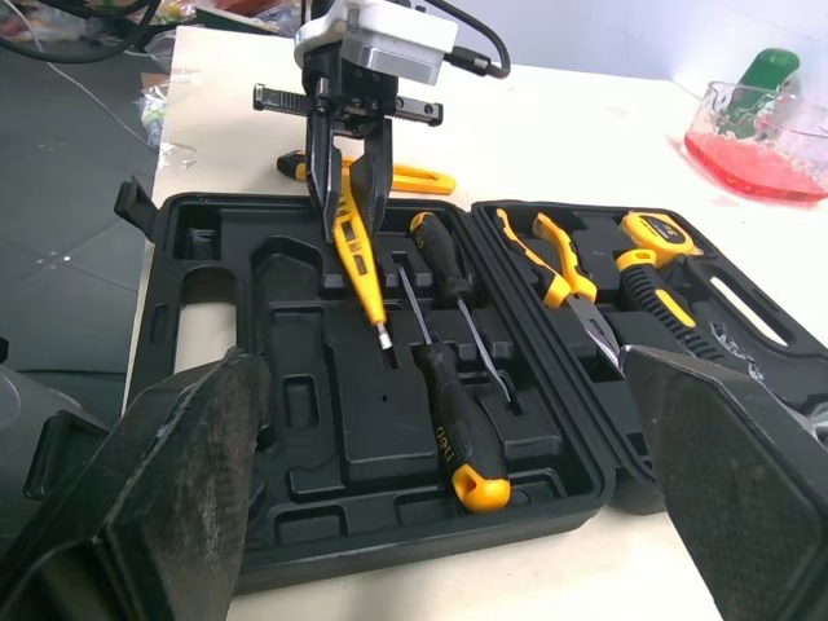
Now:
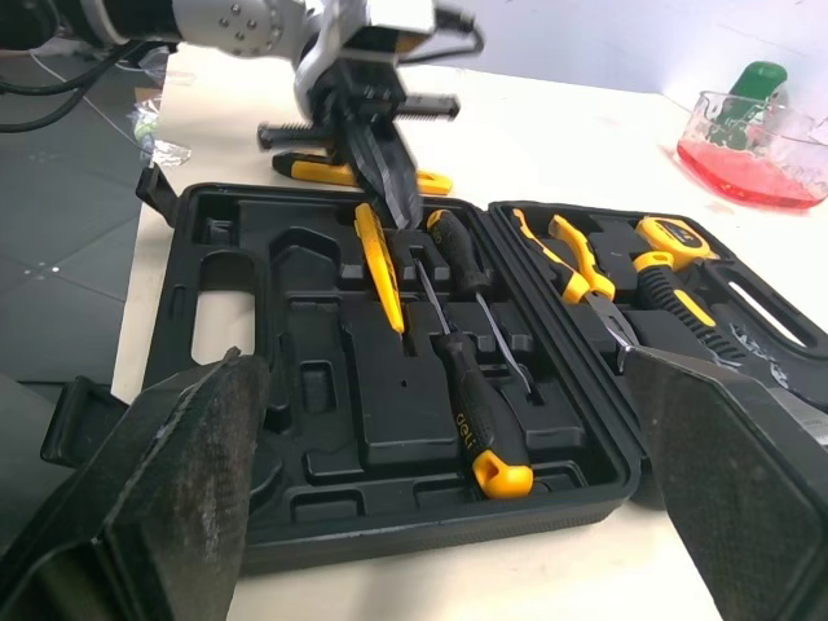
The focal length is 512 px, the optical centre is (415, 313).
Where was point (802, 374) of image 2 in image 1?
[779, 373]
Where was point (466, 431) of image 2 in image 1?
[445, 444]
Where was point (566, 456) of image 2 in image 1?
[544, 464]
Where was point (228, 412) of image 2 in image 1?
on the gripper
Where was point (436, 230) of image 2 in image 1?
[419, 235]
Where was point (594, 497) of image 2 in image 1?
[569, 508]
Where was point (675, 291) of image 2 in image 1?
[657, 291]
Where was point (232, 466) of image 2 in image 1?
on the gripper
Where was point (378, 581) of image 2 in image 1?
[360, 596]
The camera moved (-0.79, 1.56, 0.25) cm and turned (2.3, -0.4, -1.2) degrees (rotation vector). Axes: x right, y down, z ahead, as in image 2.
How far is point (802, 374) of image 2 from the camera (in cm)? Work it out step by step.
Same point in image 1: (779, 373)
Lens distortion: small
With the camera's turn undone = (779, 373) rotated by (-2.3, 0.4, 1.2) degrees = (785, 402)
Disparity in y = 402 − 374 = 28 px
Pixels from centre = 402 − 313 = 89 px
Depth = (focal length × move down − pixels from centre × move ahead) / disparity = (512 × 1.56 − 89 × 0.25) / 28 = (798.72 − 22.25) / 28 = 776.47 / 28 = 27.7 cm
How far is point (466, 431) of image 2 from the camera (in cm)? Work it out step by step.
Same point in image 1: (445, 444)
Lens distortion: small
With the camera's turn undone = (445, 444) rotated by (-2.3, 0.4, 1.2) degrees = (446, 467)
Disparity in y = 467 − 431 = 36 px
Pixels from centre = 467 − 313 = 154 px
Depth = (focal length × move down − pixels from centre × move ahead) / disparity = (512 × 1.56 − 154 × 0.25) / 36 = (798.72 − 38.5) / 36 = 760.22 / 36 = 21.1 cm
